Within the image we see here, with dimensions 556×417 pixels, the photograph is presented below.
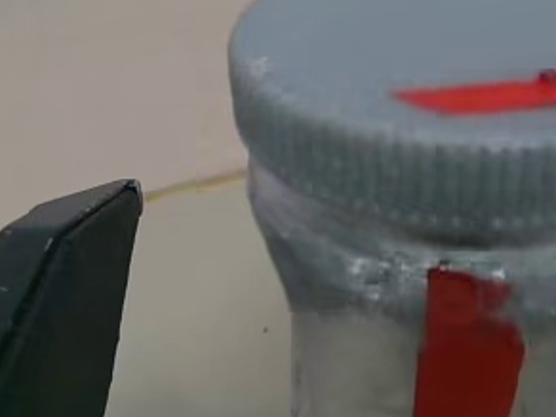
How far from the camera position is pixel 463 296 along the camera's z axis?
0.215 feet

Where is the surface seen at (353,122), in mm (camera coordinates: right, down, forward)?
(6, -7, 60)

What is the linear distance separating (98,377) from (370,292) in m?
0.03

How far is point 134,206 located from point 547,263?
0.179 feet

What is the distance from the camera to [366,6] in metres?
0.07

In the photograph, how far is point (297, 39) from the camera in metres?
0.07

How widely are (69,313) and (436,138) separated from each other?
4.0 cm

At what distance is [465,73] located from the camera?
63 millimetres

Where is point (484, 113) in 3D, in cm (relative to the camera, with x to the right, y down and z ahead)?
(1.7, -0.8, 5.9)

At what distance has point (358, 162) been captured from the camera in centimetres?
6.1

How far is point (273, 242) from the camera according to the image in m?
0.07

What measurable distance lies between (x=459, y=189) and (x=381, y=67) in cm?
1.4

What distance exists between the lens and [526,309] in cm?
6.7

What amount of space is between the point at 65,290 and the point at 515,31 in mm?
50

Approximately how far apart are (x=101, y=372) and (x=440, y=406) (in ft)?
0.12

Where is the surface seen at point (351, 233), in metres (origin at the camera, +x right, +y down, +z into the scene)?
(0.007, 0.002, 0.067)

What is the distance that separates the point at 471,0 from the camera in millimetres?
74

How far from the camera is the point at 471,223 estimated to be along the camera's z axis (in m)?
0.06
